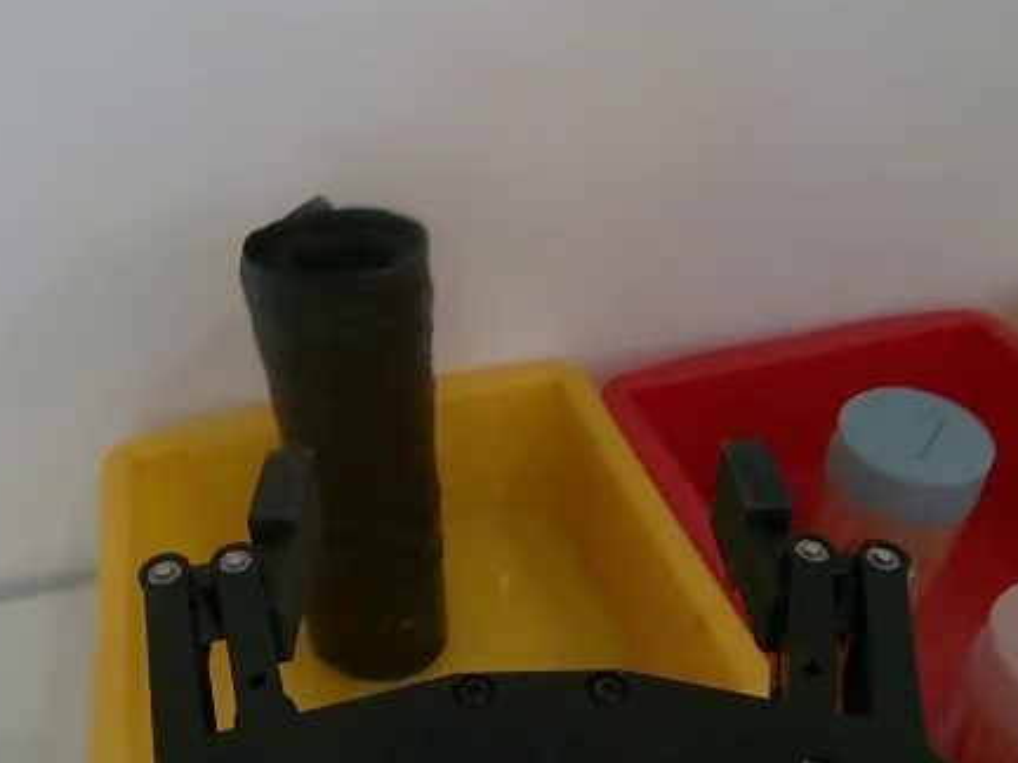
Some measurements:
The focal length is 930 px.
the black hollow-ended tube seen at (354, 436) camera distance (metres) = 0.262
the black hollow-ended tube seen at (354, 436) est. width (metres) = 0.046
